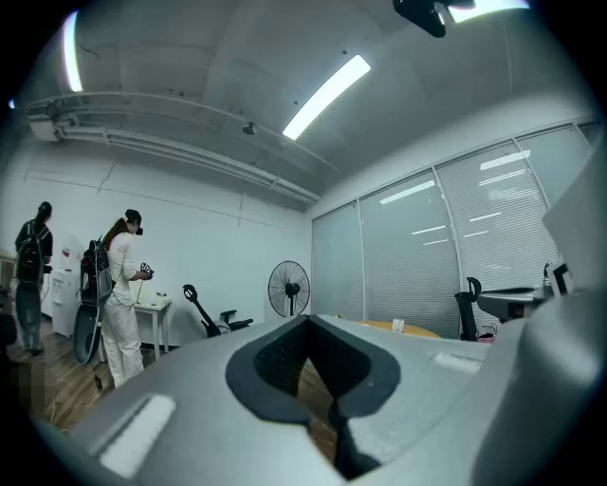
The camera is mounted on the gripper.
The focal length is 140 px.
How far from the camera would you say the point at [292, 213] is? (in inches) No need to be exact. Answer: 109 inches
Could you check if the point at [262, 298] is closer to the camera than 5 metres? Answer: yes
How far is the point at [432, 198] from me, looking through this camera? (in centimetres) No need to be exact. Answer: 116 centimetres
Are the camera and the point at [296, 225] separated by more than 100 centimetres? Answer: yes
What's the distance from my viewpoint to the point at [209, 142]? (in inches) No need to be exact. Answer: 69 inches
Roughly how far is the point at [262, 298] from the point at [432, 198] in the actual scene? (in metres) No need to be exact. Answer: 2.56 metres
